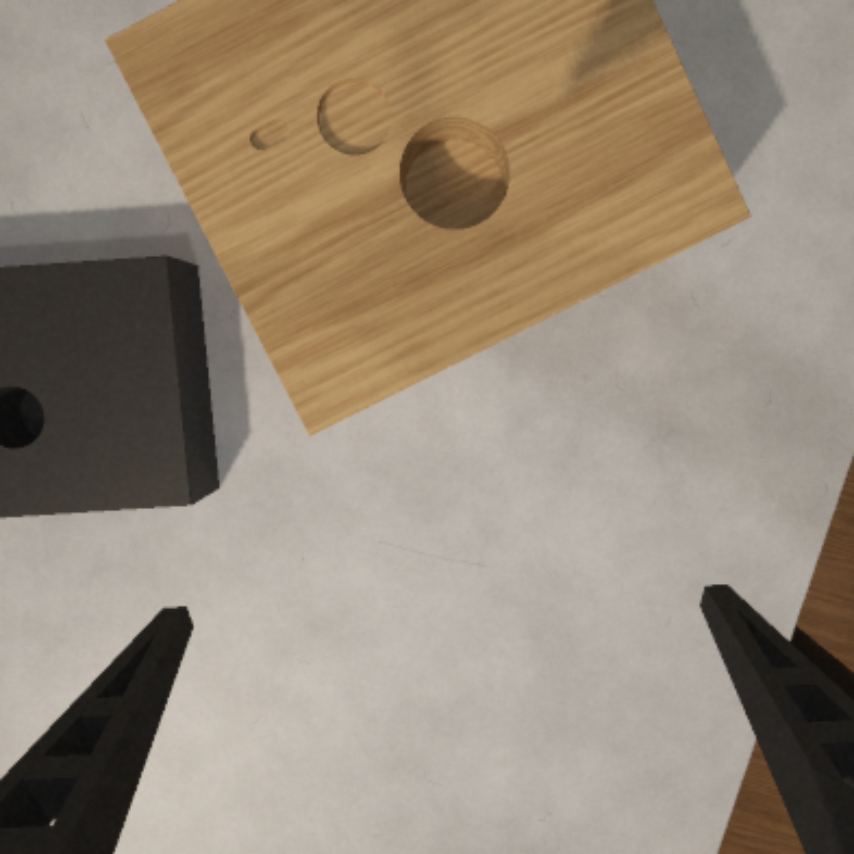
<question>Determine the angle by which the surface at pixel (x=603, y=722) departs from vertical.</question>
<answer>90°</answer>
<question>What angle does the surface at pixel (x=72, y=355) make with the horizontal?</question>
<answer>0°</answer>
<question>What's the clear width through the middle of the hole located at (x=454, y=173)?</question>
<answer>1.7 inches</answer>
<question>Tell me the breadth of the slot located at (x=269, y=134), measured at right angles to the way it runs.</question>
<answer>0.3 inches</answer>
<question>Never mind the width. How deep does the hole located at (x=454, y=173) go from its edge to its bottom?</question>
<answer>1.0 inches</answer>
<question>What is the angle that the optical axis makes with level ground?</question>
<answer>82°</answer>
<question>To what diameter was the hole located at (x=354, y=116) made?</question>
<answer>1.2 inches</answer>
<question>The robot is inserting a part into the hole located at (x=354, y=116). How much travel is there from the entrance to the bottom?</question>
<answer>0.2 inches</answer>
